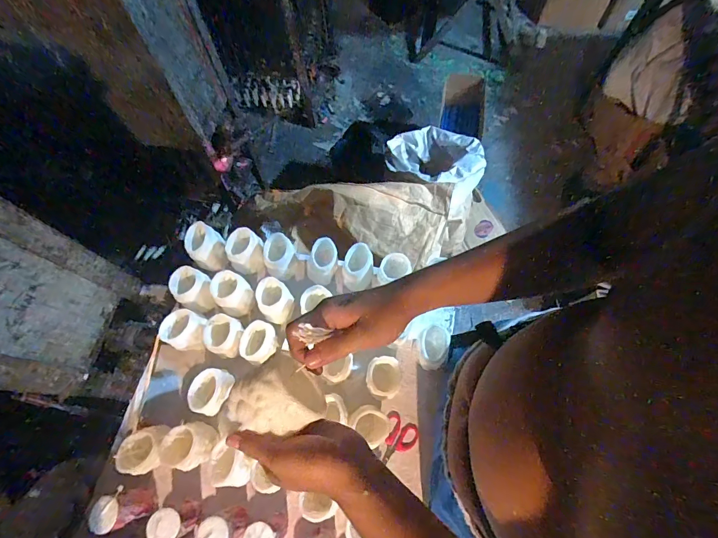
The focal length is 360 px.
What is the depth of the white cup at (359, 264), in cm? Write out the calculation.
Endpoints: (357, 242), (357, 290)
Actual span ~ 10.1 cm
Span in pixels = 290 - 242 = 48 px
Distance from the camera = focal length * actual span / span in pixels = 360 * 10.1 / 48 = 75.8 cm
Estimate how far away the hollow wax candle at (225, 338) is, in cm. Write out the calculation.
Endpoints: (222, 313), (222, 357)
Actual span ~ 8.8 cm
Span in pixels = 357 - 313 = 44 px
Distance from the camera = focal length * actual span / span in pixels = 360 * 8.8 / 44 = 72.0 cm
